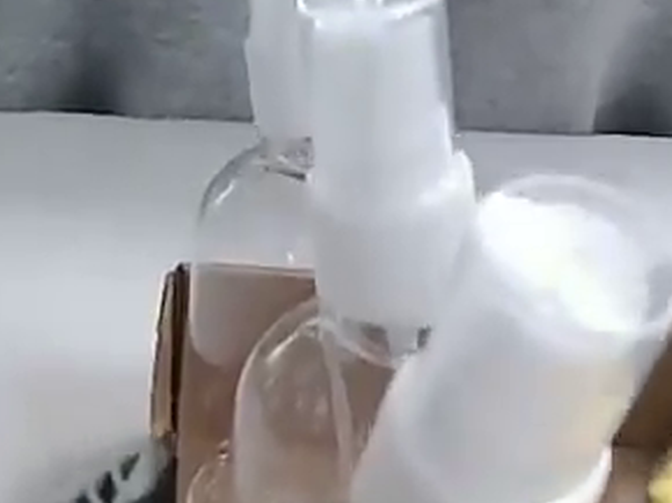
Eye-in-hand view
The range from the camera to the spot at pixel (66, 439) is 26.4 centimetres.
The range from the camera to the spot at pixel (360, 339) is 16.1 centimetres.
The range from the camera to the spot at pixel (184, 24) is 39.3 centimetres.
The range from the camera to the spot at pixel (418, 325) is 16.0 centimetres.
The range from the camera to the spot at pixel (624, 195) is 40.2 centimetres.
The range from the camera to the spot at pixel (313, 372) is 16.5 centimetres.
